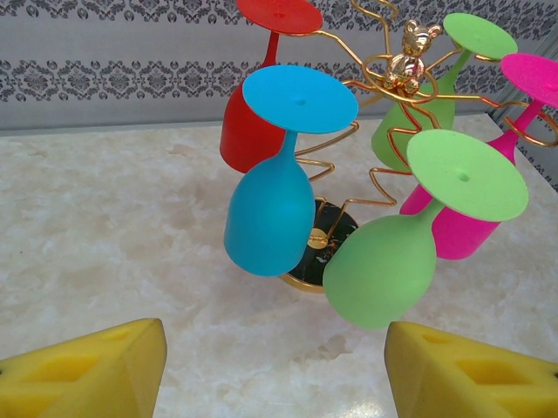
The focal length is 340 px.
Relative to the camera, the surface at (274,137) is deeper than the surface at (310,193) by 3 inches.
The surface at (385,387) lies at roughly 17 inches from the camera.
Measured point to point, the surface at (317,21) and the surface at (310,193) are 6 inches apart.
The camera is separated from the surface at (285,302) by 18 inches.
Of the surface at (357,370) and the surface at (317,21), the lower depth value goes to the surface at (317,21).
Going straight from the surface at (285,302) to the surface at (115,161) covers 14 inches.
